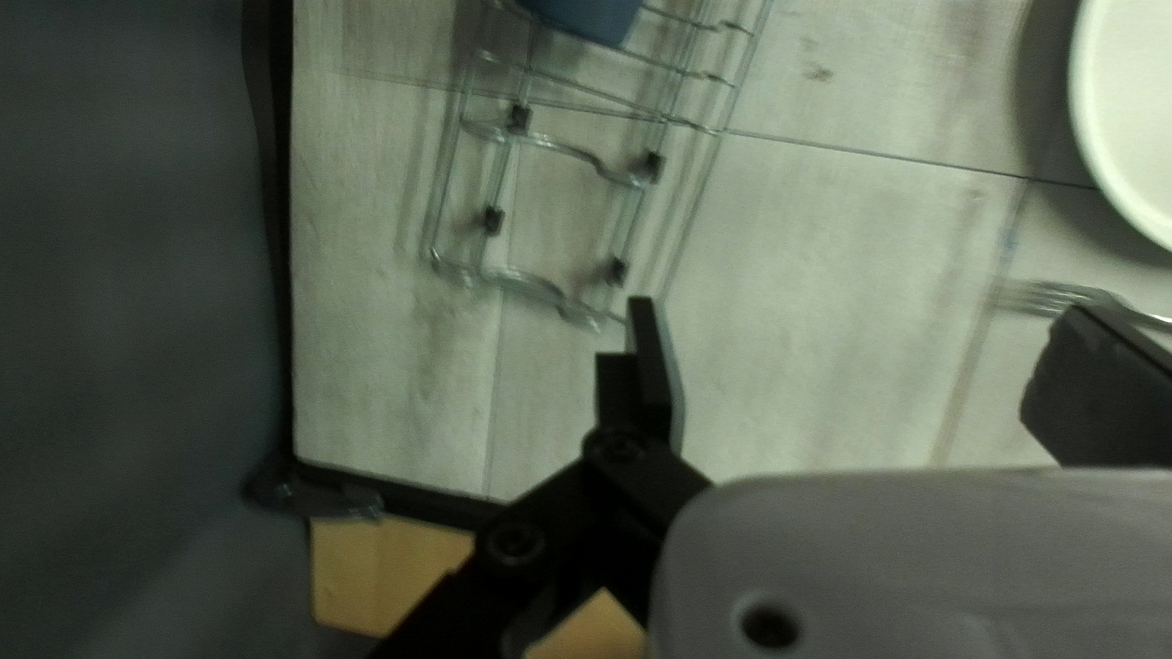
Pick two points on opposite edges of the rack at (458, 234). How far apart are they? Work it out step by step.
Physical span: about 18.0 cm
Opposite edges: (457, 88), (707, 174)
Apparent span = sqrt((707 - 457)^2 + (174 - 88)^2) = 264 px
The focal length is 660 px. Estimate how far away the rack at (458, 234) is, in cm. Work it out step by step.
Depth = focal length * physical span / apparent span = 660 * 18.0 / 264 = 45.0 cm
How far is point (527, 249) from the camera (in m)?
0.477
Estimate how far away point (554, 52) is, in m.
0.434
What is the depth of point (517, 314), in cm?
49.3
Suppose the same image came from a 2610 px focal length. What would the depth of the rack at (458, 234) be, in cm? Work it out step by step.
Depth = focal length * physical span / apparent span = 2610 * 18.0 / 264 = 178.0 cm
